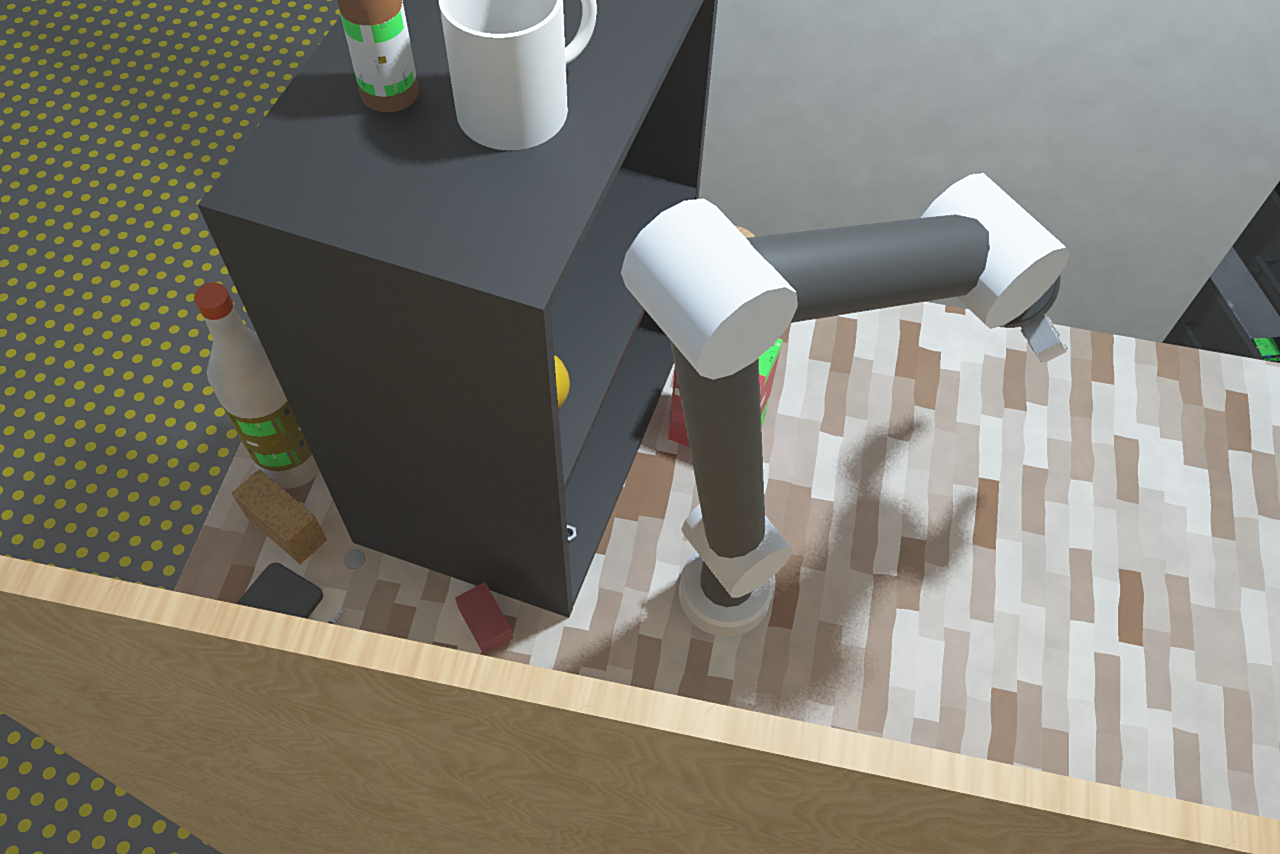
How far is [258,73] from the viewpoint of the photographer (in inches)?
114.03

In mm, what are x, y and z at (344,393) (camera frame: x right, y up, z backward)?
(-243, 28, -922)

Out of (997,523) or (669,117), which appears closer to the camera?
(669,117)

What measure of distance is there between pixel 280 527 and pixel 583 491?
32.3 centimetres

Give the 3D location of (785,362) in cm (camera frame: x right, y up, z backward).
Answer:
(17.6, 7.8, -135.6)

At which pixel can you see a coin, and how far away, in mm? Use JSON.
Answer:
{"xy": [354, 559], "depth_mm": 1208}

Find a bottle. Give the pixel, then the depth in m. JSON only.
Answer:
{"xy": [253, 393], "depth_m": 1.092}

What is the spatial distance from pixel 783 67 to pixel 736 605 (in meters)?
0.762

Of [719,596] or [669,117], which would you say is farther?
[719,596]

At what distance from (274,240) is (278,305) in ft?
0.278

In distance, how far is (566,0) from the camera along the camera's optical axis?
0.878m

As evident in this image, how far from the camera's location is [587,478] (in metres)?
1.255

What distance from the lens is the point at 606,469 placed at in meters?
1.261

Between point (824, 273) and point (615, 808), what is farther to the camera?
point (615, 808)

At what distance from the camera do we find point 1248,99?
1405 millimetres

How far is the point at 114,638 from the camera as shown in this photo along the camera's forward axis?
0.670 metres

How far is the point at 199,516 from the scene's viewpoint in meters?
2.240

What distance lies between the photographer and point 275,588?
118.2cm

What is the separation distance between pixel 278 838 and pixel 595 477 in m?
0.538
